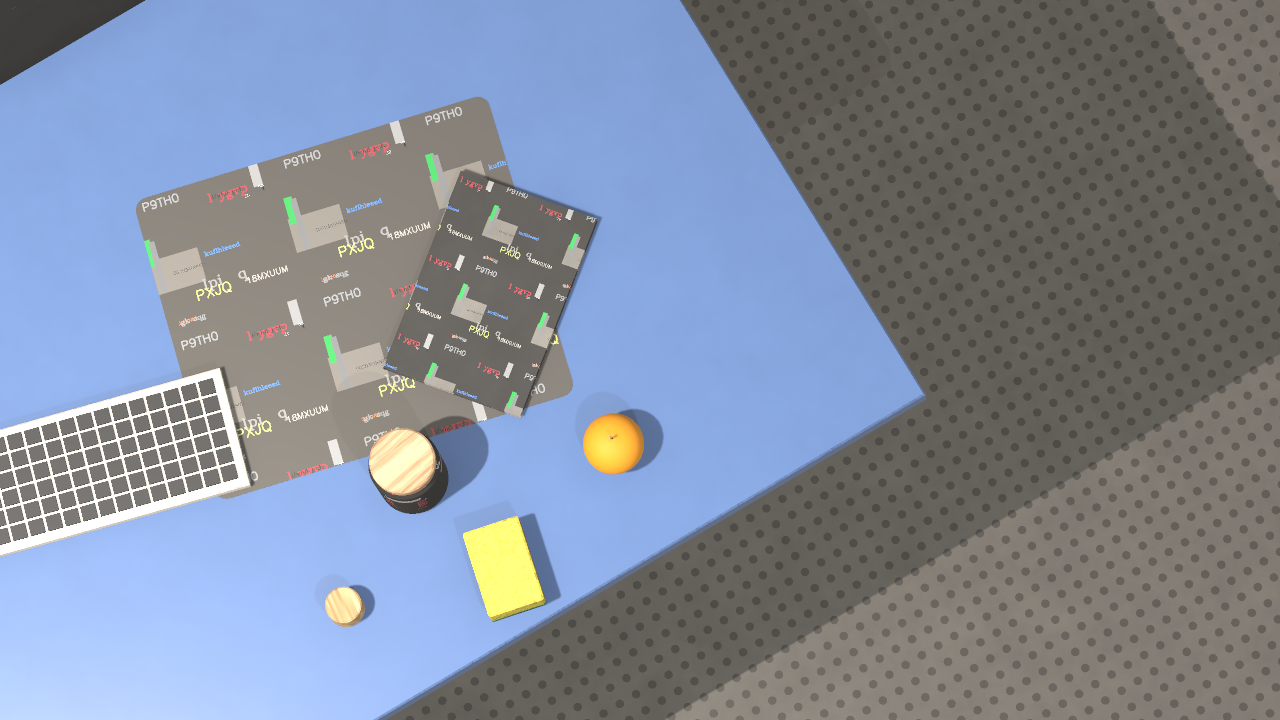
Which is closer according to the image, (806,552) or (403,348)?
(403,348)

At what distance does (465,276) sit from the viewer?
16.356 feet

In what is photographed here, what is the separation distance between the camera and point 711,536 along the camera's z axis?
5.742 metres

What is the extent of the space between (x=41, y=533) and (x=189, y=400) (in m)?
0.207

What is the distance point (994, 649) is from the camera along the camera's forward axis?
569.1cm

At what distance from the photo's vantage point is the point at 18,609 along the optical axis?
16.252 ft

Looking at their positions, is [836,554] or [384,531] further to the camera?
[836,554]

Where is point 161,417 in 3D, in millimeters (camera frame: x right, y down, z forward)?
(-501, 60, 4968)

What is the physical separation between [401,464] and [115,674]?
38.4 cm

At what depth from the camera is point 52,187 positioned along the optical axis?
5.046 meters

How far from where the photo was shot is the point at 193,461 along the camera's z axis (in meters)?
4.956

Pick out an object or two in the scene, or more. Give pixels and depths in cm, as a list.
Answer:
- keyboard [118,461]: 496.1 cm
- sponge [504,569]: 489.2 cm

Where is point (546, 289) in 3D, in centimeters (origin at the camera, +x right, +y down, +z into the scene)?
(-9.8, -7.4, 497.7)

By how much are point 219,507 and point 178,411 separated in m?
0.110

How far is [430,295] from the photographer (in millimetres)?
4984

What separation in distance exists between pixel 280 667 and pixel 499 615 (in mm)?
237

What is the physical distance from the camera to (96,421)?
4972 millimetres
